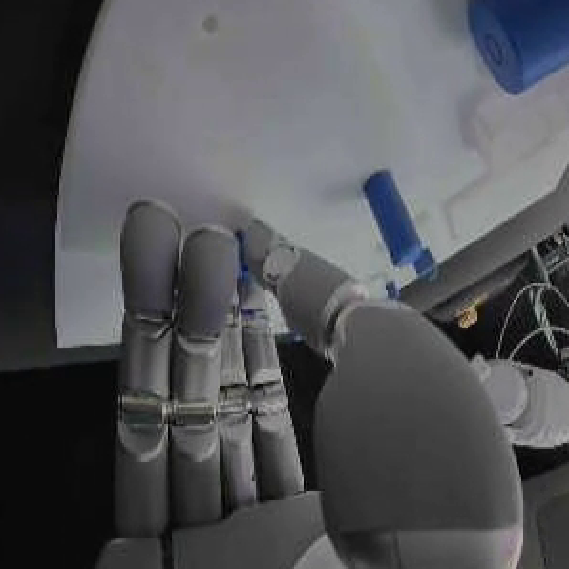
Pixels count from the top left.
- Euclidean point (x=468, y=115)–the peg located at (x=392, y=220): 7.2 cm.
- farther target (point (x=100, y=342), the peg located at (x=392, y=220)): Point (x=100, y=342).
- camera distance point (x=436, y=189) minus point (x=478, y=117): 5.4 cm.
- point (x=436, y=189) to point (x=237, y=90) dist: 15.2 cm.
- farther from lens, point (x=237, y=90) or point (x=203, y=182): Point (x=203, y=182).
- point (x=468, y=115) depth: 11.1 cm.
